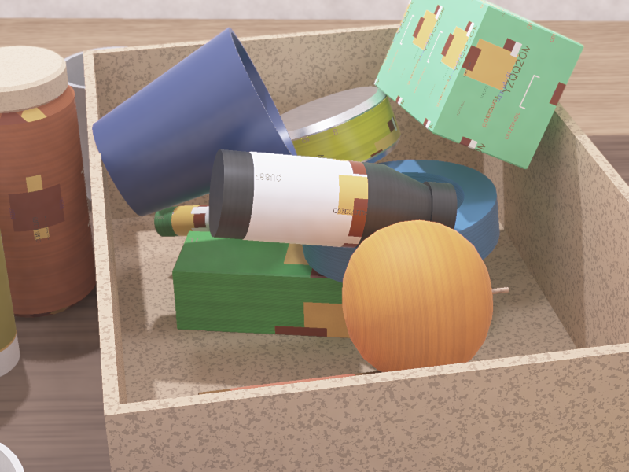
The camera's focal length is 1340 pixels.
Query: how far behind the bottle at (317, 199), depth-wise, is the can at (344, 126)?
Result: 4.4 in.
Query: how far behind the box at (478, 75), depth-wise, is the spot at pixel (48, 3)?
Result: 105.2 in.
Query: Is the separation between the cup at (189, 127) and the camera under 20 in?
Result: No.
Query: which is nearer, the spot at pixel (254, 226) or the spot at pixel (140, 64)
Result: The spot at pixel (254, 226).
